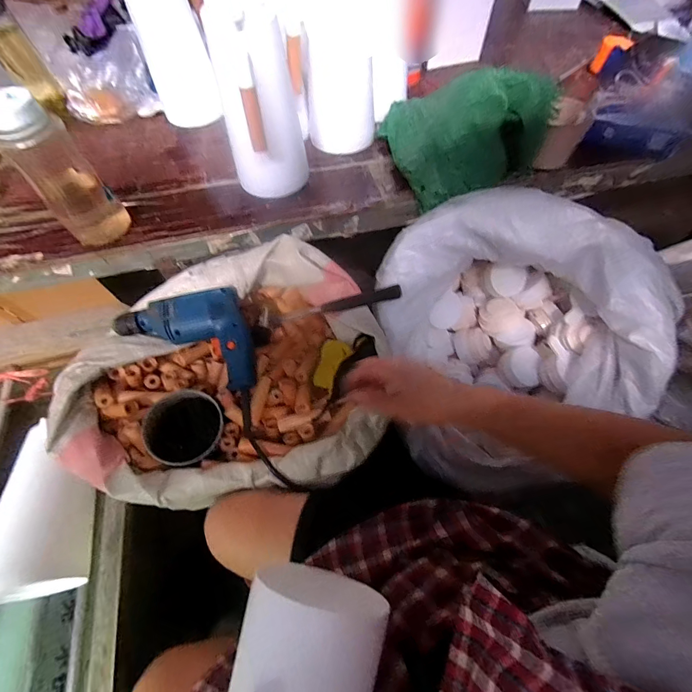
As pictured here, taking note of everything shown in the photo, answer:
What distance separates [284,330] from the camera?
0.63 metres

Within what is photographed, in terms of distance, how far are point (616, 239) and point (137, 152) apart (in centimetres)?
87.4

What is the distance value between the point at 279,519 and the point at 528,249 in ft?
1.70

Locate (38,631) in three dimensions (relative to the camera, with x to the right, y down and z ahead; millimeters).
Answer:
(-444, 412, 488)

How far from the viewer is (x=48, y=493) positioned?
1.770 ft

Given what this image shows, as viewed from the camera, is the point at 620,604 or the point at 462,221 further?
the point at 462,221

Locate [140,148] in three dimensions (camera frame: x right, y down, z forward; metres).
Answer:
(-0.423, -0.406, 0.695)

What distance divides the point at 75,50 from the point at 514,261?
1159 millimetres

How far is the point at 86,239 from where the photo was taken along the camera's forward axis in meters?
0.55

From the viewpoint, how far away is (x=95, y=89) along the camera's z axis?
0.69m

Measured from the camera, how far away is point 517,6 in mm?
1047

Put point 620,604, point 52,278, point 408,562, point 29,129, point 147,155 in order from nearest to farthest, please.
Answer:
point 620,604, point 408,562, point 29,129, point 52,278, point 147,155

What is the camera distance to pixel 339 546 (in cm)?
39.6

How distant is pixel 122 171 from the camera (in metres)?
0.64

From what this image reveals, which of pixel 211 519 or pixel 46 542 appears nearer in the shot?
pixel 211 519

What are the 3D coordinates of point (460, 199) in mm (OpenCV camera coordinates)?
(181, -230, 530)

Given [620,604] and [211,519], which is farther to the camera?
[211,519]

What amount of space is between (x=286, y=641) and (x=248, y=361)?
0.35 metres

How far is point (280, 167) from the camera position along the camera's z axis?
1.879ft

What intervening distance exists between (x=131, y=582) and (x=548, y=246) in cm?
75.6

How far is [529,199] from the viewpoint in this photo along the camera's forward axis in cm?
49.2

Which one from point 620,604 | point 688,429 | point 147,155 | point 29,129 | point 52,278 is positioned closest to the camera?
point 620,604

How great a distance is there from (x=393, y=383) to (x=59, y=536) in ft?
1.95
